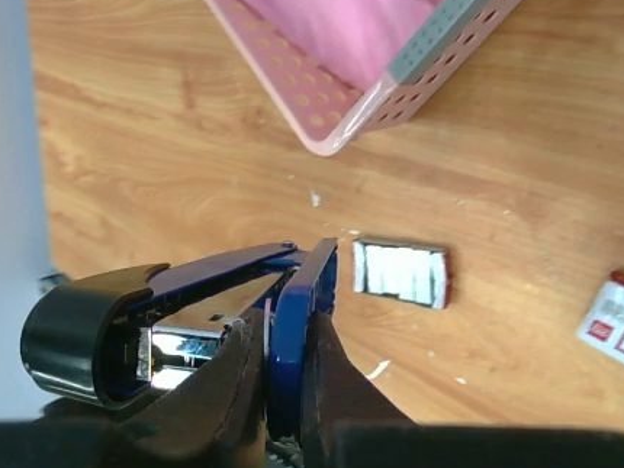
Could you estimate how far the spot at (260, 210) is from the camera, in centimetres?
Approximately 47.4 cm.
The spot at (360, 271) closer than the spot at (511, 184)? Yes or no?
No.
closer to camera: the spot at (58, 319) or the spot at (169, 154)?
The spot at (58, 319).
